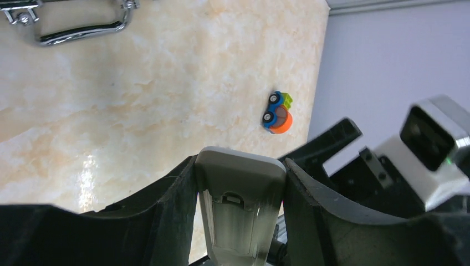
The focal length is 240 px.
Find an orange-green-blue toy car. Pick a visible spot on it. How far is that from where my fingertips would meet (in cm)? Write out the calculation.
Where the fingertips would meet: at (238, 164), depth ≈ 14.9 cm
Orange-green-blue toy car: at (276, 116), depth ≈ 55.9 cm
Ahead = object depth − fingertip depth = 55.9 − 14.9 = 41.0 cm
Right of the fingertips ≈ 8.8 cm
Down from the fingertips ≈ -5.7 cm
Total distance = √(ahead² + right² + down²) = √(41.0² + 8.8² + (-5.7)²) = 42.3 cm
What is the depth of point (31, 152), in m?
0.228
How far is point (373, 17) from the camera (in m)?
0.795
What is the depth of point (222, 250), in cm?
17.1
